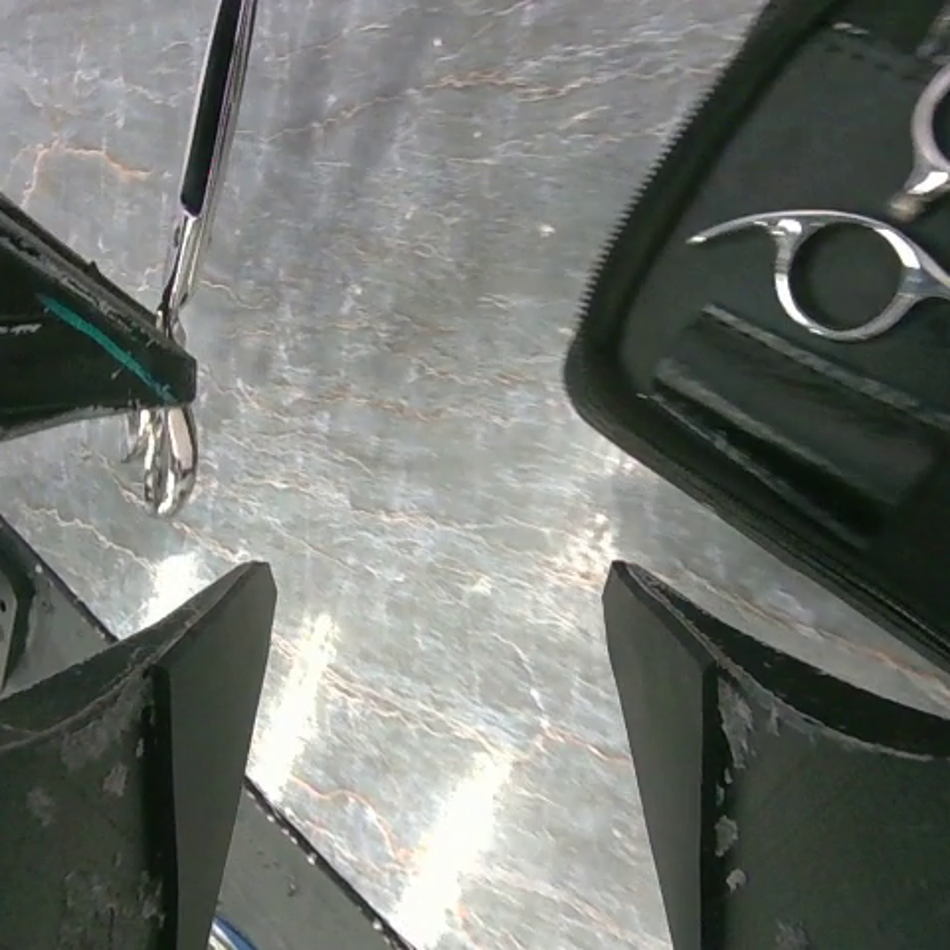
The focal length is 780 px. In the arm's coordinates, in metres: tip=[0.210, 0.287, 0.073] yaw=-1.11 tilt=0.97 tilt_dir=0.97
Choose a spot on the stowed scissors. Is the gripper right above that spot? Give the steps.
Stowed scissors: pixel (935, 177)
Going straight down, the gripper lands at: (579, 543)
Gap right in the image ~ 0.077 m
Gap up in the image ~ 0.074 m
Image right, in the arm's axes = (cos(yaw), sin(yaw)) = (cos(-1.11), sin(-1.11)) = (0.445, -0.896)
Image up, in the arm's axes = (-sin(yaw), cos(yaw)) = (0.896, 0.445)
Move = gap right * image right + gap up * image up = 0.077 * (0.445, -0.896) + 0.074 * (0.896, 0.445) = (0.101, -0.036) m
Goal = tip + move = (0.210, 0.287) + (0.101, -0.036) = (0.311, 0.251) m
Length of the move = sqrt(0.101**2 + (-0.036)**2) = 0.107 m
Lined up (within 0.02 m)? 0.107 >= 0.02, so no
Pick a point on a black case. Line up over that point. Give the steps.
Black case: pixel (909, 464)
Going straight down, the gripper lands at: (579, 543)
Gap right in the image ~ 0.074 m
Gap up in the image ~ 0.023 m
Image right, in the arm's axes = (cos(yaw), sin(yaw)) = (cos(-1.11), sin(-1.11)) = (0.445, -0.896)
Image up, in the arm's axes = (-sin(yaw), cos(yaw)) = (0.896, 0.445)
Move = gap right * image right + gap up * image up = 0.074 * (0.445, -0.896) + 0.023 * (0.896, 0.445) = (0.054, -0.056) m
Goal = tip + move = (0.210, 0.287) + (0.054, -0.056) = (0.264, 0.231) m
Length of the move = sqrt(0.054**2 + (-0.056)**2) = 0.078 m
Lined up to begin with (within 0.02 m)? 0.078 >= 0.02, so no
